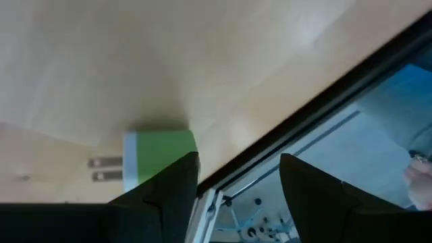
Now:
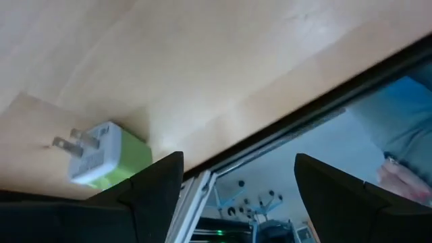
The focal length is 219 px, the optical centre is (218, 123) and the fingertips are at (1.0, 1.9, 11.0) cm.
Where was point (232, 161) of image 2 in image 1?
[237, 176]
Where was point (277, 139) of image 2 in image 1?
[282, 146]
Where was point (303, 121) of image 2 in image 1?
[308, 123]
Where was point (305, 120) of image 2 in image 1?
[310, 121]
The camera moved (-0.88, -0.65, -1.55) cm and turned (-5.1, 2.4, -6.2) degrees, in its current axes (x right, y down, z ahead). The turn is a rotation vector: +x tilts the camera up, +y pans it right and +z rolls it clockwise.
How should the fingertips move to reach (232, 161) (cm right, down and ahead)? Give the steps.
Match in image 1: (237, 176)
Lens distortion: small
With the camera's turn undone = (237, 176) rotated by (5.1, -2.4, 6.2) degrees = (223, 157)
Shift in x = 223 - 232 = -9 px, too small to triangulate
Depth ~ 20.7 cm
Right of the camera = (x - centre x) * depth / focal length = (232 - 218) * 20.7 / 219 = 1.3 cm
Down from the camera = (y - centre y) * depth / focal length = (161 - 123) * 20.7 / 219 = 3.6 cm
Offset = (right, down, depth) - fingertips = (1.3, 3.6, 20.7) - (1.0, 1.9, 11.0) = (0.3, 1.7, 9.7) cm
Would the fingertips close on that exact spot? no
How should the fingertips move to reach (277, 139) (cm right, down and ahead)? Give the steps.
Match in image 1: (282, 146)
Lens distortion: small
With the camera's turn undone = (282, 146) rotated by (5.1, -2.4, 6.2) degrees = (270, 132)
Shift in x = 270 - 277 = -7 px, too small to triangulate
Depth ~ 18.9 cm
Right of the camera = (x - centre x) * depth / focal length = (277 - 218) * 18.9 / 219 = 5.1 cm
Down from the camera = (y - centre y) * depth / focal length = (139 - 123) * 18.9 / 219 = 1.4 cm
Offset = (right, down, depth) - fingertips = (5.1, 1.4, 18.9) - (1.0, 1.9, 11.0) = (4.1, -0.5, 7.9) cm
Would the fingertips close on that exact spot? no
